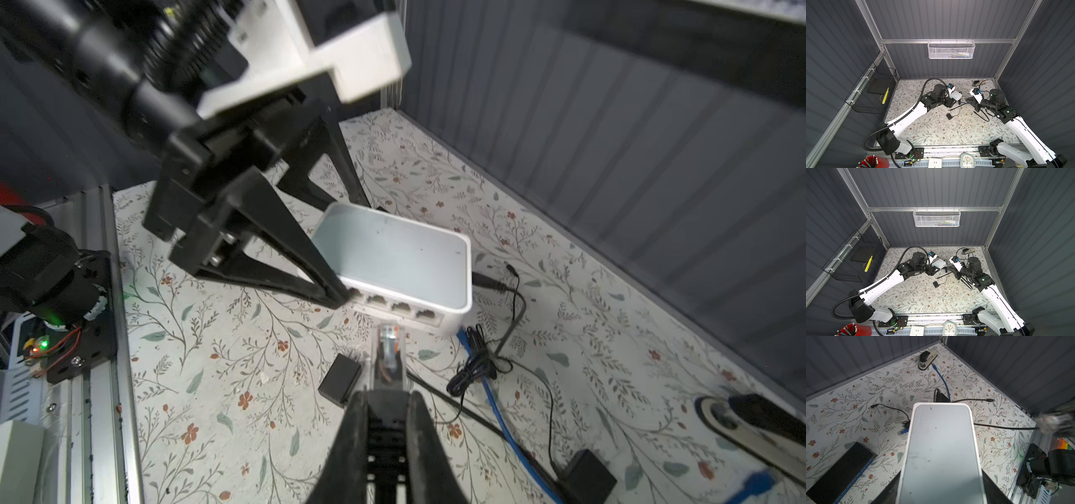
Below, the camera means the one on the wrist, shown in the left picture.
how far is it the spot at pixel (500, 79) to the spot at pixel (494, 426)
[inches] Number only. 23
Find the distance between the spot at pixel (212, 174) and the camera. [inches] Number only. 5
Say whether the spot at pixel (500, 79) is located less than 30in from the camera that shot this. (Y/N) Y
Does the spot at pixel (494, 426) lie farther from the camera than the spot at pixel (437, 211)? (Y/N) N
Which one is farther, camera-wise: the spot at pixel (470, 102) or the spot at pixel (445, 298)? spot at pixel (470, 102)
Work out how far the spot at pixel (481, 362) is from the camera's viewpoint. [inches] Number only. 15
What's the as-the-crow-flies distance from the spot at pixel (437, 211) to the spot at pixel (470, 102) in inches? Number only. 11
